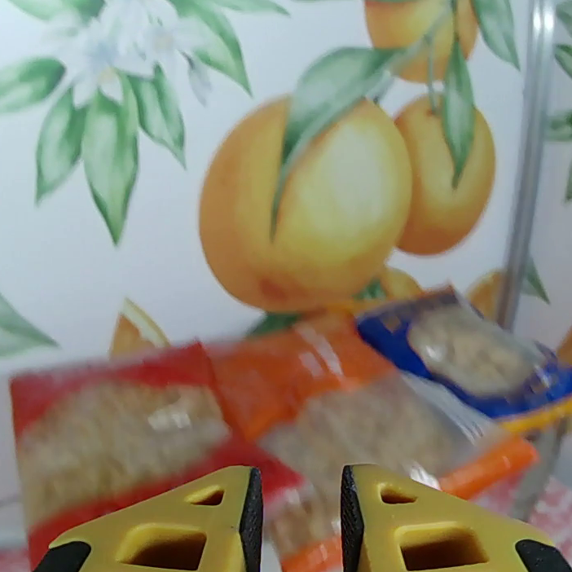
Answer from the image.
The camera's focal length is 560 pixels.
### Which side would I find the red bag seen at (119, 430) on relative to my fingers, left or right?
Left

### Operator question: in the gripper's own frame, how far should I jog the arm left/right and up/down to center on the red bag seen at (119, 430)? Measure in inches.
Left by 4 in, down by 8 in

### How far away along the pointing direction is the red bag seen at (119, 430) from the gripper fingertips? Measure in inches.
About 7 in

